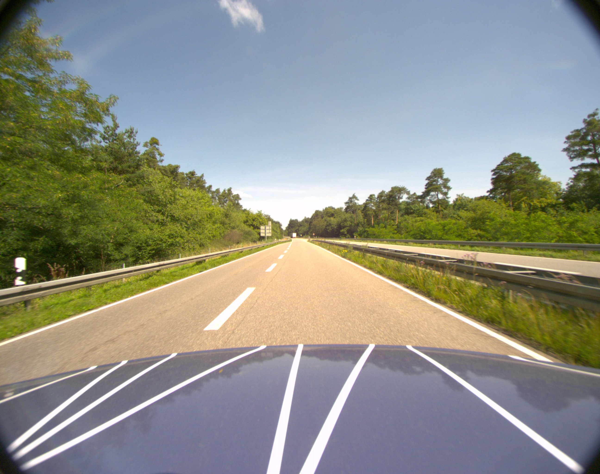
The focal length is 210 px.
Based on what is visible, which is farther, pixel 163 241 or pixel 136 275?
pixel 163 241

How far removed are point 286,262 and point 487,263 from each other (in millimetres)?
10910

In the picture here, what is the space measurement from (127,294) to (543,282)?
1300cm

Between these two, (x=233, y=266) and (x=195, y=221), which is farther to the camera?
(x=195, y=221)

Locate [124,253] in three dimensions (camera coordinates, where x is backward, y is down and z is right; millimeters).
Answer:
(-14705, 979, -12297)

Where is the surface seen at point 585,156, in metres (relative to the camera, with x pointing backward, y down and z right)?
(-27.61, -10.84, 37.25)

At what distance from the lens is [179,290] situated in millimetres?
7230

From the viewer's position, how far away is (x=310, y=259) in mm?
15149

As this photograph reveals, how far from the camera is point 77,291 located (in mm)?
5299

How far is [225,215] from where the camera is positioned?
38.6 metres

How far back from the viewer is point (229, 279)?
345 inches

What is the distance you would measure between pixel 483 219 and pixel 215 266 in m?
38.7

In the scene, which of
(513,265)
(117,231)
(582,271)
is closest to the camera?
(582,271)

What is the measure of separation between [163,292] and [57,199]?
174 inches

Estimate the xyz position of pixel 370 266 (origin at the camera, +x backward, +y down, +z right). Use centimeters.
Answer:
(-981, 127, 322)

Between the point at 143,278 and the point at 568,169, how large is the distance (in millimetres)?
50035

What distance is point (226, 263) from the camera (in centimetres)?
1410

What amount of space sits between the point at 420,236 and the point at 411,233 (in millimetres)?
3533

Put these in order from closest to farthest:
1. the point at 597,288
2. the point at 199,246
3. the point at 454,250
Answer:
the point at 597,288, the point at 454,250, the point at 199,246

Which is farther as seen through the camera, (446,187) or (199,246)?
(446,187)

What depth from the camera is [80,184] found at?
26.0ft

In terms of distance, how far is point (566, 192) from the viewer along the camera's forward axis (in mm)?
41361

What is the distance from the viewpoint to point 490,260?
11.6m
